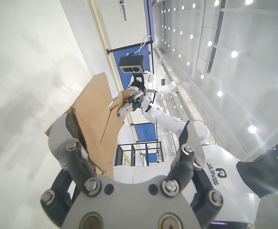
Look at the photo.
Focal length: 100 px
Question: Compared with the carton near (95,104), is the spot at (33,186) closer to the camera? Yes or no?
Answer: No

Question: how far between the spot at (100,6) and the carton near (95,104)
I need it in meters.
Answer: 3.14 m

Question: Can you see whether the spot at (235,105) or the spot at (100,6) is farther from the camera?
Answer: The spot at (235,105)

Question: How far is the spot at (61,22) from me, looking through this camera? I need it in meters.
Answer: 0.37 m

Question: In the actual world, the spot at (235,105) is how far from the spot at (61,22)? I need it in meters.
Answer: 4.84 m

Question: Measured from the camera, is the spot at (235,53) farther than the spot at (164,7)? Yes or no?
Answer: No

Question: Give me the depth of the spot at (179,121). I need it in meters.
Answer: 0.56 m

